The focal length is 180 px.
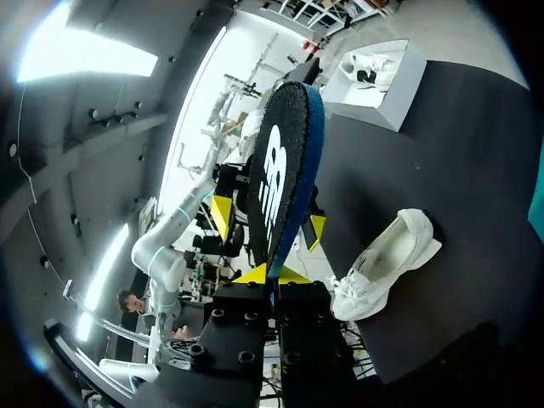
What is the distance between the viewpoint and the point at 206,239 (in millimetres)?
2915

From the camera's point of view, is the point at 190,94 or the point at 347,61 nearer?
the point at 347,61

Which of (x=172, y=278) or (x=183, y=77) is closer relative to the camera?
(x=172, y=278)

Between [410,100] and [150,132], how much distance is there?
5.135 metres

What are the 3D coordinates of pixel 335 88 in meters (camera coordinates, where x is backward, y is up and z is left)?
(-0.618, 0.469, -0.260)

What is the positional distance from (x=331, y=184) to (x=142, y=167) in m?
5.032

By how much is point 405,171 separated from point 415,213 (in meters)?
0.177

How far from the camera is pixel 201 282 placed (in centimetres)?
400.5

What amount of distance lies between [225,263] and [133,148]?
381.1cm

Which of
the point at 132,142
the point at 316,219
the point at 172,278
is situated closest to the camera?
the point at 316,219

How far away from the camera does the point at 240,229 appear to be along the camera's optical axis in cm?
287.1

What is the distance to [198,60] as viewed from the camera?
123.69 inches

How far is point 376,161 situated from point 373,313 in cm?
38.2

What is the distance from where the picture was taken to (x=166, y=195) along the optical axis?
15.645ft

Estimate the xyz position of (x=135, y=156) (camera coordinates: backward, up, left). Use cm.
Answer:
(-336.6, 107.0, 337.5)

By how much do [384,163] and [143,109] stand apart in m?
4.359

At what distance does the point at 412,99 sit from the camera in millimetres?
320

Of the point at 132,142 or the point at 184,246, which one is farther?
the point at 184,246

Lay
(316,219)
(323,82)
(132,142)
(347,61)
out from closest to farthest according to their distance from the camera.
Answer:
(316,219) → (347,61) → (323,82) → (132,142)

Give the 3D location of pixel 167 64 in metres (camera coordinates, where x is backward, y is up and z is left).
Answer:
(-2.721, 3.180, 2.480)

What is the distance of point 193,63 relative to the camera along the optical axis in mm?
3138

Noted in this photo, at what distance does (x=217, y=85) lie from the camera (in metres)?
3.639

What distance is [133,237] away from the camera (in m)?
3.448
